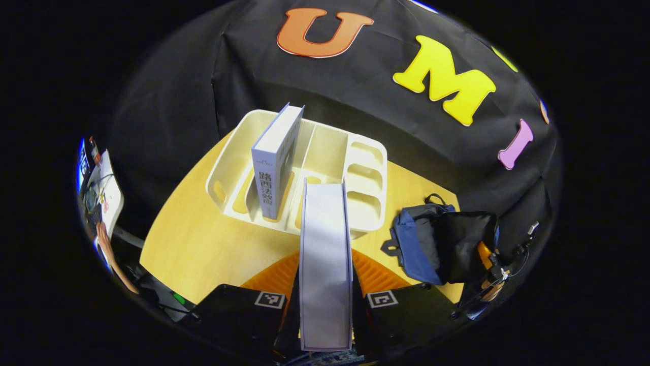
<question>Find which of the point at (x=421, y=117) and the point at (x=298, y=304) lies farther from the camera. Tell me briefly.</question>
<answer>The point at (x=421, y=117) sits farther back.</answer>
<question>Find which of the point at (x=423, y=236) and the point at (x=300, y=276) lies farther from the camera. Tell me briefly.</question>
<answer>The point at (x=423, y=236) sits farther back.</answer>
<question>Find which of the point at (x=435, y=213) and the point at (x=241, y=271) lies farther from the camera. Tell me briefly.</question>
<answer>The point at (x=435, y=213) sits farther back.</answer>
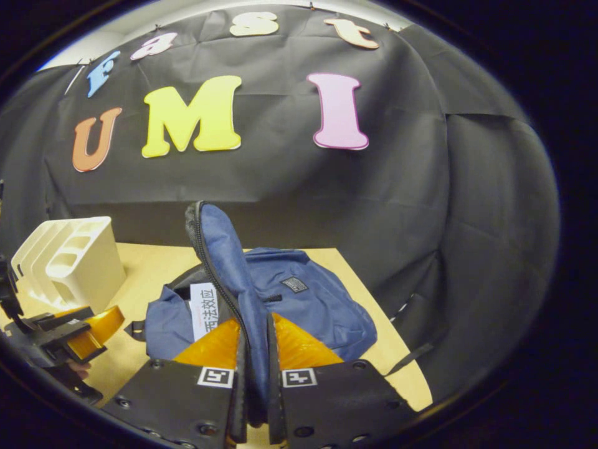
<question>Find which of the point at (x=242, y=103) and the point at (x=424, y=190) lies farther from the camera. Tell me briefly.</question>
<answer>The point at (x=424, y=190) sits farther back.</answer>
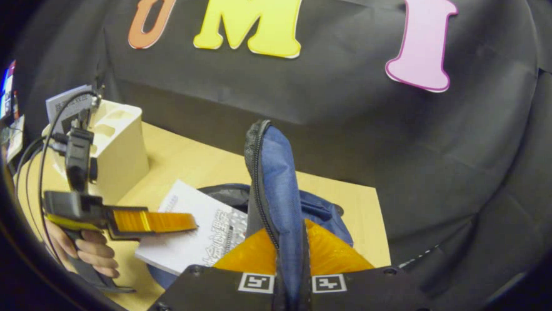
<question>Find which of the point at (x=140, y=133) and the point at (x=194, y=77) lies farther from the camera. Tell me briefly.</question>
<answer>The point at (x=194, y=77) sits farther back.</answer>
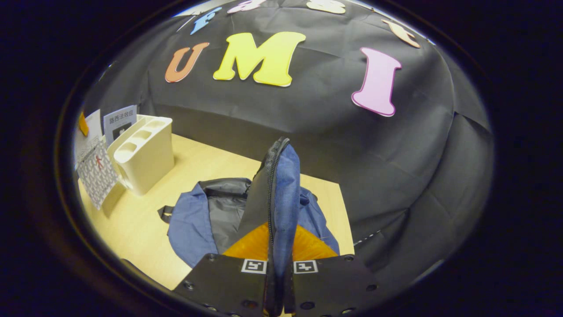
<question>Find which of the point at (x=158, y=134) and the point at (x=322, y=154) lies farther from the camera. Tell me briefly.</question>
<answer>The point at (x=322, y=154) sits farther back.</answer>
